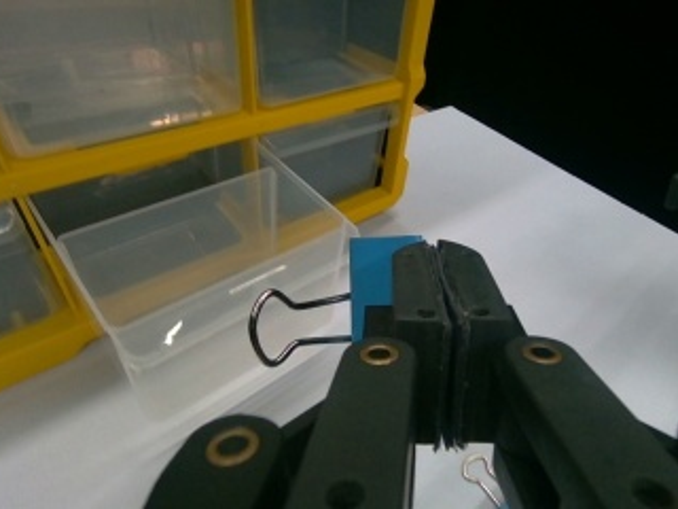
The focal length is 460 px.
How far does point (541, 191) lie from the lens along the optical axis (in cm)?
46.1

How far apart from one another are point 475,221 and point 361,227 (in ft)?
0.357

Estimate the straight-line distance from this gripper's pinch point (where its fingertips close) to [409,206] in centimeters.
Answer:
31.7

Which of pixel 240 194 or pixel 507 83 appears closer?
pixel 240 194

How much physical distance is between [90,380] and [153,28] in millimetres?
193

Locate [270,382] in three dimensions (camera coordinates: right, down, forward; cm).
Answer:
(-4.1, 7.7, 28.2)

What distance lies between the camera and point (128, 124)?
239 millimetres

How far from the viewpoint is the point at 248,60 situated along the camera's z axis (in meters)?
0.253

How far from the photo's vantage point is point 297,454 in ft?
0.216

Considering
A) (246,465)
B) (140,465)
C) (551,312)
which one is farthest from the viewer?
(551,312)

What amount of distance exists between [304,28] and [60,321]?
21.5 cm

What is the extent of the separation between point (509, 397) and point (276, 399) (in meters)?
0.226

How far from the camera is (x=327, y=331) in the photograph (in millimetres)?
310

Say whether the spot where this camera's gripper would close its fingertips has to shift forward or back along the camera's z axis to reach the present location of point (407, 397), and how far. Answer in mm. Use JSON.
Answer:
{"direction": "back", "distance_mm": 52}

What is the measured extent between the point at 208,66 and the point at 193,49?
1.1 cm

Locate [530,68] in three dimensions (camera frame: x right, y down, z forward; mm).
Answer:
(400, -387, 922)

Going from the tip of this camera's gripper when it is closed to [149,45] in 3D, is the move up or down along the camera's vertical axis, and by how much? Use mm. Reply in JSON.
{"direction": "up", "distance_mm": 105}

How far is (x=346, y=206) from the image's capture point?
373 millimetres

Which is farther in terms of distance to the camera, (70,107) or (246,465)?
(70,107)

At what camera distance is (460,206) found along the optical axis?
42.9cm

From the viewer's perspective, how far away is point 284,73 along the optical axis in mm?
273

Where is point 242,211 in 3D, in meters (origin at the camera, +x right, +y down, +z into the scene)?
(-0.055, -0.025, 0.276)

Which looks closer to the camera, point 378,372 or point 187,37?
point 378,372

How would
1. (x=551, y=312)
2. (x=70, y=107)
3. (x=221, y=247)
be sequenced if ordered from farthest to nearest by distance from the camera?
1. (x=551, y=312)
2. (x=221, y=247)
3. (x=70, y=107)

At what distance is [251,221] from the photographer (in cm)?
28.6

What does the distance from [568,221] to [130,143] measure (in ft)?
1.234

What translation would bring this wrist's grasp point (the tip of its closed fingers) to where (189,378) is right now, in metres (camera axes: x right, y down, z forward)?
(-0.095, 0.054, 0.126)
